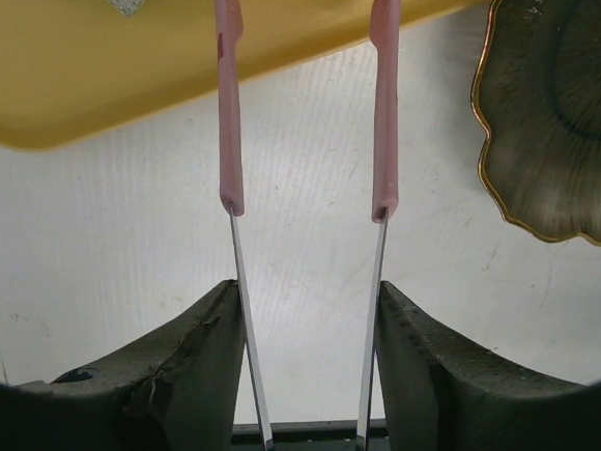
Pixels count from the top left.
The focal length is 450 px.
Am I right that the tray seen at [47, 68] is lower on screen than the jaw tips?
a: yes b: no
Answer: b
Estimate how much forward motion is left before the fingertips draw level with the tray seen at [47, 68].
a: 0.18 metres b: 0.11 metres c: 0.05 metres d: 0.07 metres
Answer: b
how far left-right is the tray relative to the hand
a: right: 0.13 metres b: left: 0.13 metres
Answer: b
